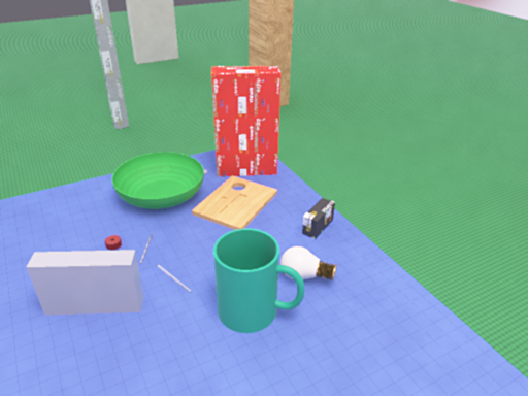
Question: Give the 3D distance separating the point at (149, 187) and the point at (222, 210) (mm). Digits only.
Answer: 168

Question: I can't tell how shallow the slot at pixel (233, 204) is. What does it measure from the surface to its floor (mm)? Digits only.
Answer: 4

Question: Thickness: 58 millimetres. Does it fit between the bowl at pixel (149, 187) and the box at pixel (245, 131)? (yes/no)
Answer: No.

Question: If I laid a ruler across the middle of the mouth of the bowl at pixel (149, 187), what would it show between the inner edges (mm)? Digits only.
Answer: 161

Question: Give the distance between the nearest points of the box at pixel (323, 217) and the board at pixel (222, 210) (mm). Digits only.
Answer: 92

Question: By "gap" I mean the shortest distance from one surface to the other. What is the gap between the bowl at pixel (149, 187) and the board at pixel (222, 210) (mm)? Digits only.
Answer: 19

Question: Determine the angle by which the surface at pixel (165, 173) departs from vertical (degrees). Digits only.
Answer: 57

